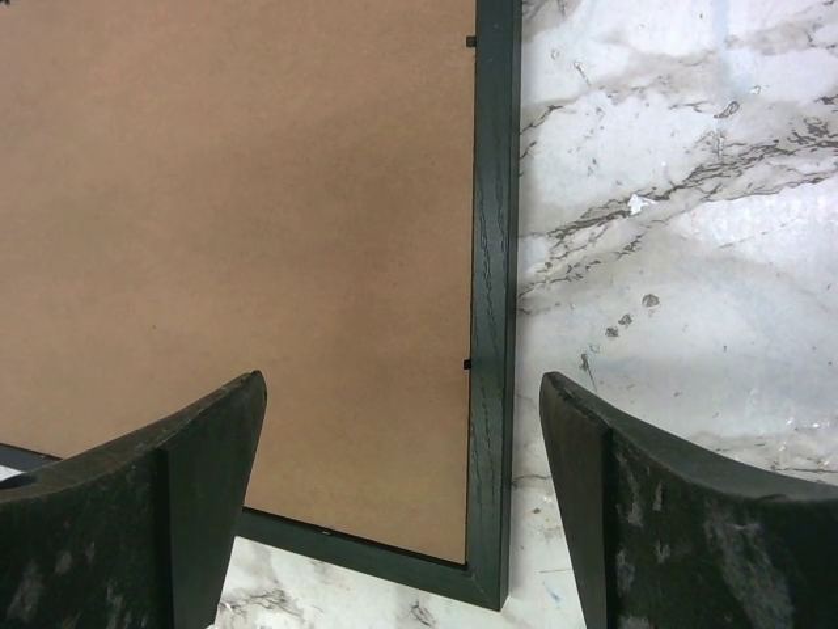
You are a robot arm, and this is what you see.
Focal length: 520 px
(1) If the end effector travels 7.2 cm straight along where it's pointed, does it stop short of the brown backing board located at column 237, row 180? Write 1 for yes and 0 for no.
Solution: 1
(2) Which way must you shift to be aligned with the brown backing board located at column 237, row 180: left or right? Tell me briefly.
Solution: The brown backing board located at column 237, row 180 is positioned to the gripper's left.
